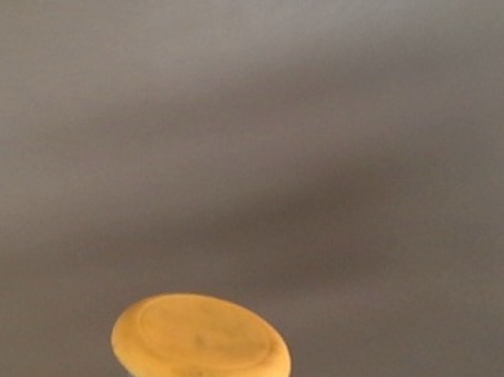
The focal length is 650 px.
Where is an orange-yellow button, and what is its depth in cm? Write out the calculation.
Pixel: (203, 354)
Edge pixels: (115, 354), (288, 354)
Size in the image = 288 - 115 = 173 px
Physical size ≈ 3.6 cm
Distance from the camera = focal length × physical size / size in the image = 650 × 3.6 / 173 = 13.5 cm
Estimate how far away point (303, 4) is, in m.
0.412
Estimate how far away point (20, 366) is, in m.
0.523
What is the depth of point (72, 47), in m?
0.438
